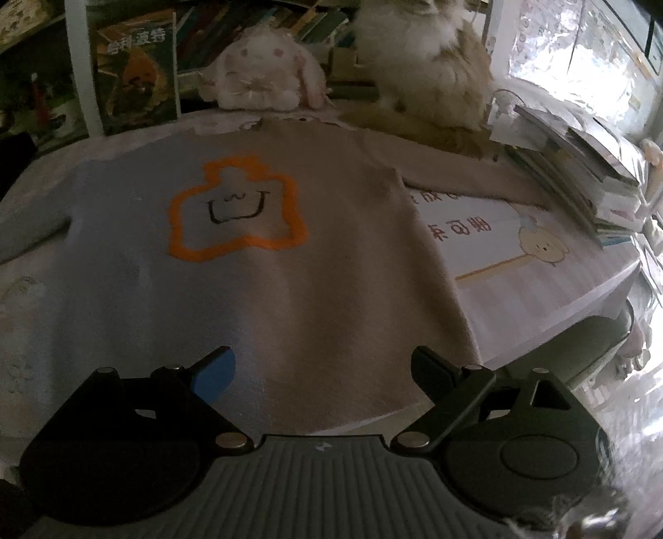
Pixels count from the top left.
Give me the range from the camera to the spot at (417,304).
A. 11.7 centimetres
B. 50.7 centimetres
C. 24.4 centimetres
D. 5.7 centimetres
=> C. 24.4 centimetres
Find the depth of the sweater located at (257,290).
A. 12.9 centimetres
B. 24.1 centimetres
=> B. 24.1 centimetres
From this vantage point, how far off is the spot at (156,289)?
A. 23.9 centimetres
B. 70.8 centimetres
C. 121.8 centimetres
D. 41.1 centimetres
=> A. 23.9 centimetres
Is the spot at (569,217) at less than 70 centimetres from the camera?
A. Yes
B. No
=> A. Yes
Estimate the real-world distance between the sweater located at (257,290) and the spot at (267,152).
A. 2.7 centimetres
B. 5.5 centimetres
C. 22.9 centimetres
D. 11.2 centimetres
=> C. 22.9 centimetres
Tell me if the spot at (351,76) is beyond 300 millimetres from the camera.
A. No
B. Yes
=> B. Yes
